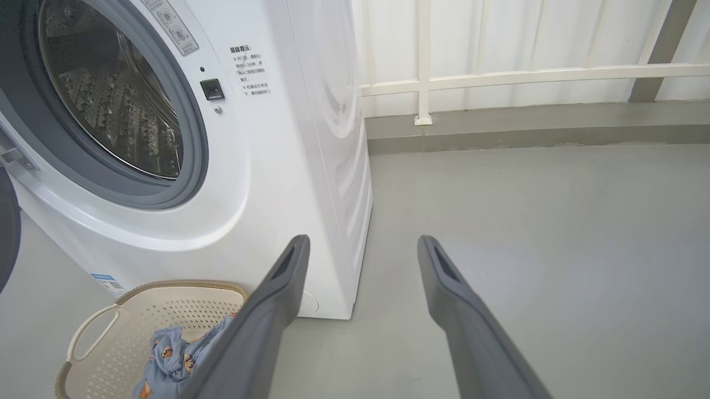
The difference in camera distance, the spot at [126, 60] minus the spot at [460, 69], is -53.9 cm.
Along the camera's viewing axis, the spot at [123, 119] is 49.8 cm out.
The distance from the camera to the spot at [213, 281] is 51.2 cm.
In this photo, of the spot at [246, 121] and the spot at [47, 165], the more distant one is the spot at [47, 165].
